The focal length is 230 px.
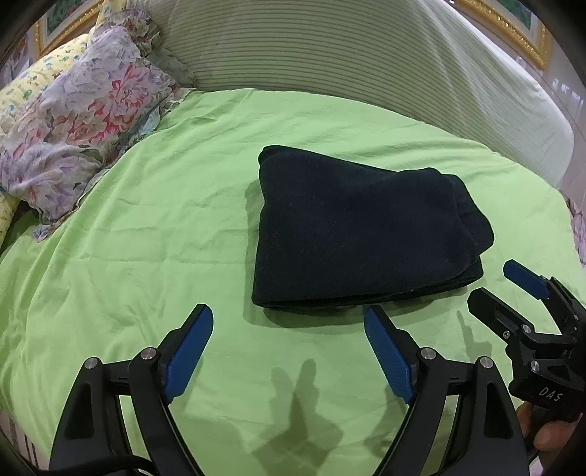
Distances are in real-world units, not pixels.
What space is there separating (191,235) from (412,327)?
0.876ft

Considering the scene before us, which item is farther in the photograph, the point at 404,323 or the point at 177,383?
the point at 404,323

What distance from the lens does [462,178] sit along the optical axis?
339mm

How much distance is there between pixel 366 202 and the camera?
194mm

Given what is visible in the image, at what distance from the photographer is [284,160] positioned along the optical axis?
0.720 ft

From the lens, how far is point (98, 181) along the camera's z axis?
10.24 inches

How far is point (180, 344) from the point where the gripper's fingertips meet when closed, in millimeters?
69

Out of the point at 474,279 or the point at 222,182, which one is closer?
the point at 474,279

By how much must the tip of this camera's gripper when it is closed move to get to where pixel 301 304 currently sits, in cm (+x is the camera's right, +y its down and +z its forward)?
(1.0, 1.3, 4.8)

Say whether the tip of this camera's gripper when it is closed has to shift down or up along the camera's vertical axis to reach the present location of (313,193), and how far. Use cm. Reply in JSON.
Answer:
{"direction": "up", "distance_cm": 8.1}

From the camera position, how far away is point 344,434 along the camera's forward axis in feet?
0.48

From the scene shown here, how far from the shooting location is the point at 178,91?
0.38 metres

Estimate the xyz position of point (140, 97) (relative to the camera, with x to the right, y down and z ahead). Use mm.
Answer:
(-298, -294, 308)

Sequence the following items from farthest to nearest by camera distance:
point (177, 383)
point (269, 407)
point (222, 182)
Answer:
point (222, 182) → point (269, 407) → point (177, 383)

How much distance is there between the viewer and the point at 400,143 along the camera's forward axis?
1.163 feet

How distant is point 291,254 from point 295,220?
0.099 feet

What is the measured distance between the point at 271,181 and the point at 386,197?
0.11m

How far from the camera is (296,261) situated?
0.559ft

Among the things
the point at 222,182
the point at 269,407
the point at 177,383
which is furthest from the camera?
the point at 222,182

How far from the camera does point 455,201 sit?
7.68 inches

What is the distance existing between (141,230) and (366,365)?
0.29 m

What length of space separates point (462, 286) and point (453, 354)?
0.09m

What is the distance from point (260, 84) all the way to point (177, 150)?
0.854 ft

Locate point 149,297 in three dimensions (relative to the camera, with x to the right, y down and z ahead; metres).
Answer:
(-0.149, 0.056, 0.205)

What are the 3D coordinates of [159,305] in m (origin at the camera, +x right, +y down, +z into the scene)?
(-0.134, 0.062, 0.202)

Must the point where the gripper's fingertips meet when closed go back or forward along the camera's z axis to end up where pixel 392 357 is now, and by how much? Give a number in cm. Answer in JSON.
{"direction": "back", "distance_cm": 5.4}

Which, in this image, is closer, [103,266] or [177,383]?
[177,383]
